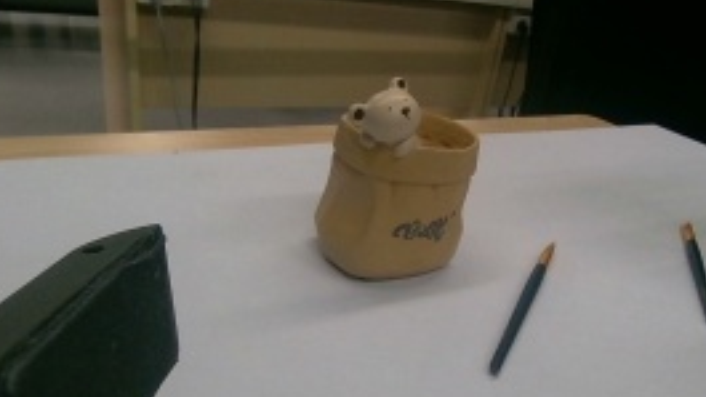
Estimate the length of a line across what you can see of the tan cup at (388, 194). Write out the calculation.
True size ≈ 7.4 cm
Edges: (329, 182), (463, 210)
Size in pixels = sqrt((463 - 329)^2 + (210 - 182)^2) = 137 px
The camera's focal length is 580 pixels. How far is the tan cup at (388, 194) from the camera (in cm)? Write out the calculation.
Depth = focal length * true size / size in pixels = 580 * 7.4 / 137 = 31.3 cm
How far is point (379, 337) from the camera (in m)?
0.27
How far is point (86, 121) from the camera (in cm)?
233.1
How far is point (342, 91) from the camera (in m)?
1.80
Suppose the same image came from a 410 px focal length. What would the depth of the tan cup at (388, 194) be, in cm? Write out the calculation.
Depth = focal length * true size / size in pixels = 410 * 7.4 / 137 = 22.1 cm
